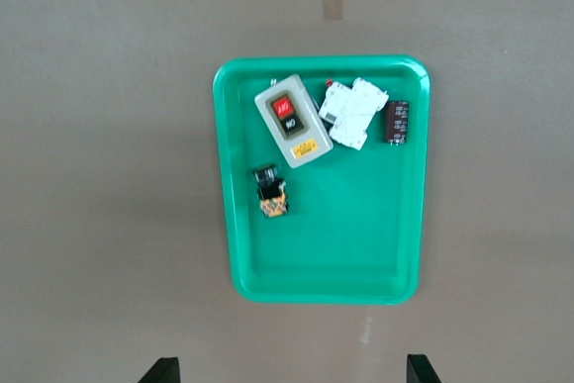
from the fingertips, is the green tray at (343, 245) under 20 cm away
(yes/no) No.
